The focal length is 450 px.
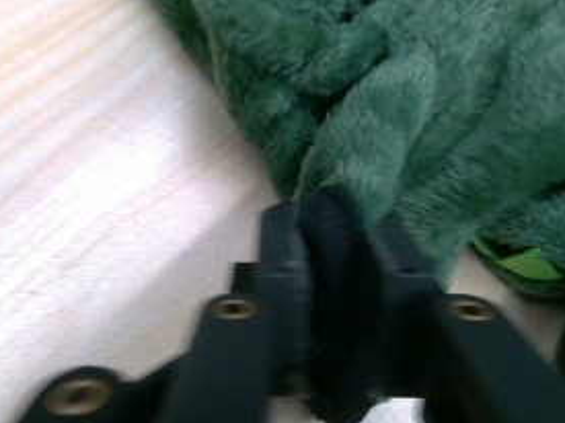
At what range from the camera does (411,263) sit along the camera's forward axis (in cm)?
7.7

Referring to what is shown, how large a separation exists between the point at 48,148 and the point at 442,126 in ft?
0.33

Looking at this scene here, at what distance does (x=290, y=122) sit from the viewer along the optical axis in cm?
10.4

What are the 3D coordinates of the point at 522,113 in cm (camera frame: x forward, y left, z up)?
(9.9, -5.4, 2.2)

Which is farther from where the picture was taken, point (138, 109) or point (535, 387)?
point (138, 109)

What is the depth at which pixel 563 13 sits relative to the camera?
111 mm

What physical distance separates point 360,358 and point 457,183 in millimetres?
47

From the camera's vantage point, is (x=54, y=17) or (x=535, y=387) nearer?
(x=535, y=387)

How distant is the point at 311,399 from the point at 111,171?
0.246 ft

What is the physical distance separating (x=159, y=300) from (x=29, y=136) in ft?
0.18

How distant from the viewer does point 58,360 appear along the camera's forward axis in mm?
100

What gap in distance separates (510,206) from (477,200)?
0.01m

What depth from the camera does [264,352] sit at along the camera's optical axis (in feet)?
0.20

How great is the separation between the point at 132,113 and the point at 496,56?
0.314 ft

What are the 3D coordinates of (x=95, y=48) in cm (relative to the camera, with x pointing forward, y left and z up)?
(12.8, 5.4, 4.7)

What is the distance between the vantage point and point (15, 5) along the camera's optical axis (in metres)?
0.13

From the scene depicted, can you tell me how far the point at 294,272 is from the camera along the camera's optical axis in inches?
2.94

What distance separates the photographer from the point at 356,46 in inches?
3.95

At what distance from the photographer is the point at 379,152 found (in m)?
0.09

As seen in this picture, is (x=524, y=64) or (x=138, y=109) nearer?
(x=524, y=64)

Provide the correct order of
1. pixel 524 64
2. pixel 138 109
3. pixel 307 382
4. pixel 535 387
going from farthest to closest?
1. pixel 138 109
2. pixel 524 64
3. pixel 307 382
4. pixel 535 387

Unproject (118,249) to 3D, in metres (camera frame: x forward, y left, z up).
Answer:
(0.111, 0.041, -0.009)

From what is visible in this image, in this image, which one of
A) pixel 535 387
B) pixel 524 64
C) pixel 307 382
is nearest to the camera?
pixel 535 387
